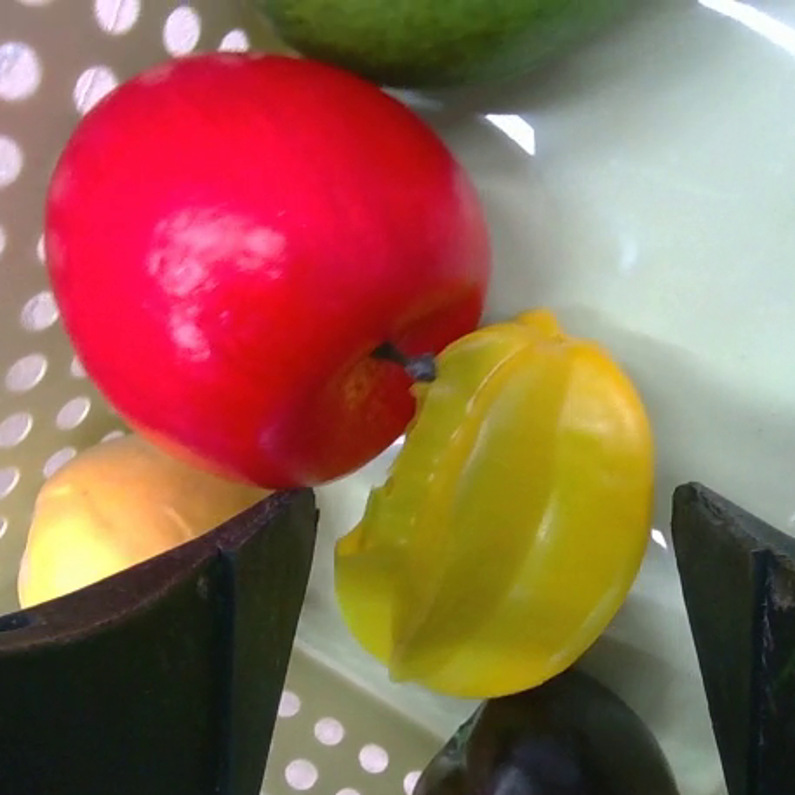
(1) the red apple, width
A) 59 millimetres
B) 102 millimetres
C) 176 millimetres
Solution: A) 59 millimetres
(2) Quick one: depth of the red apple?
A) 51 millimetres
B) 101 millimetres
Solution: B) 101 millimetres
(3) How distant is the red apple located at <261, 221> from the green fruit located at <420, 44>?
A) 20 millimetres
B) 43 millimetres
Solution: B) 43 millimetres
(4) If you measured from the camera, would the pale green plastic tray or the green fruit located at <420, 44> be closer?
A) the green fruit
B) the pale green plastic tray
Solution: A) the green fruit
